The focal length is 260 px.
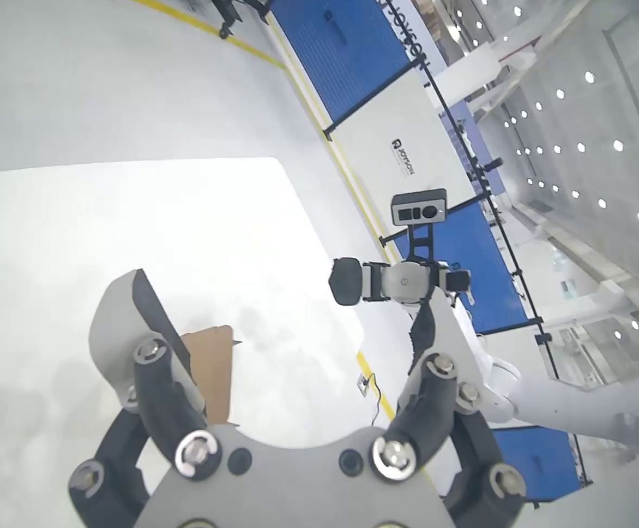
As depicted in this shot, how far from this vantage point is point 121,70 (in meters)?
1.139

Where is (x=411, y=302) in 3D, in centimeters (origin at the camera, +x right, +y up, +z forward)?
(11.6, -4.9, 33.5)

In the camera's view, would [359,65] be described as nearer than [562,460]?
Yes

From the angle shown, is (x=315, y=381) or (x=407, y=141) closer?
(x=315, y=381)

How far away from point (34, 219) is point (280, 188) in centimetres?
51.9

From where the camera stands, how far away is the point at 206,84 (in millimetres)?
1628

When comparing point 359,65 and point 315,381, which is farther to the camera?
point 359,65

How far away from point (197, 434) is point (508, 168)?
760.5cm

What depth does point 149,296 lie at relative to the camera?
9.2 centimetres

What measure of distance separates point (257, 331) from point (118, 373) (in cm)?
40.8

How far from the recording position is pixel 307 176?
2301mm

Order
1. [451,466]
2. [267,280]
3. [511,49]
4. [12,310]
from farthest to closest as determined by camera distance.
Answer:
[511,49]
[451,466]
[267,280]
[12,310]

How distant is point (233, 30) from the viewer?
222.0 cm

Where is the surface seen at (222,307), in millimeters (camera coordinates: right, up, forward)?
(-162, -72, 422)

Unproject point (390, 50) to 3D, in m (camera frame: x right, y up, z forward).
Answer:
(0.690, 2.076, 2.599)

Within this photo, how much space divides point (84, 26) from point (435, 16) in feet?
16.830

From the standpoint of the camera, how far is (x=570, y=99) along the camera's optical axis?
15.159ft

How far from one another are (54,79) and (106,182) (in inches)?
42.73

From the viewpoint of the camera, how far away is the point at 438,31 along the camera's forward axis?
4264 millimetres

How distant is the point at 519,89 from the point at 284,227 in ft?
23.665

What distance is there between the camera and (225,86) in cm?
179.7

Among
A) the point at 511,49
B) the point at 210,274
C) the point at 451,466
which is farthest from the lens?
the point at 511,49

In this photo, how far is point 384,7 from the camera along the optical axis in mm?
2523
